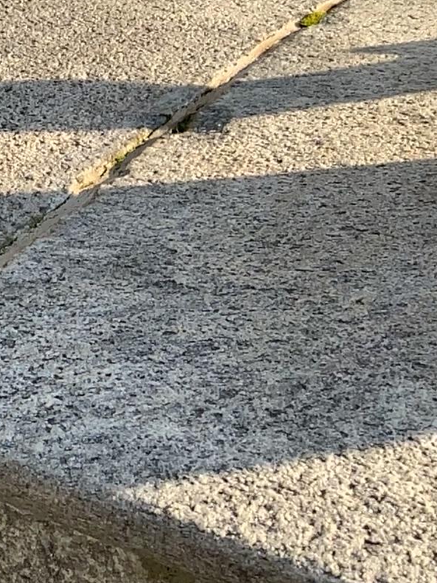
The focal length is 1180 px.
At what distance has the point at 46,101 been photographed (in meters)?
1.05

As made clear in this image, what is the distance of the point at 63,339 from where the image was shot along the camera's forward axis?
28.3 inches

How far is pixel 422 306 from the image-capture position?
76 cm

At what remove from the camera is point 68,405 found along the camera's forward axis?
2.16 ft

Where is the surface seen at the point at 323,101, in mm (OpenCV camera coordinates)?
(93, -169, 1059)

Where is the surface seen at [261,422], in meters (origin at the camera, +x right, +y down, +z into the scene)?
(0.02, 0.07, 0.65)

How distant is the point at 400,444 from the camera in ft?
2.11

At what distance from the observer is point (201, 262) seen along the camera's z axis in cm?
81

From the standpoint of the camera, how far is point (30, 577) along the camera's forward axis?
0.85m

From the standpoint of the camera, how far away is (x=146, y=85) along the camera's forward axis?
1.09 m

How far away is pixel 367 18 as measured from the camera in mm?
1293

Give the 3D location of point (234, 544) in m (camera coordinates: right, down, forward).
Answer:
(0.01, 0.12, 0.57)
